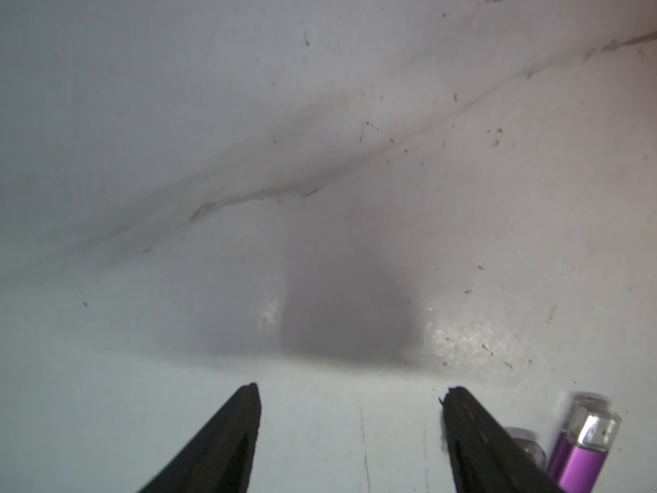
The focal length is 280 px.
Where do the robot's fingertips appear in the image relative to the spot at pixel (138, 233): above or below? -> Below.
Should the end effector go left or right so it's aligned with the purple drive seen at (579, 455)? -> Right.
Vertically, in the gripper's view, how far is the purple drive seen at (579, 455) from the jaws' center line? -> Down: 3.9 cm.
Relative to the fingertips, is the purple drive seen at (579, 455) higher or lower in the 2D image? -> Lower.
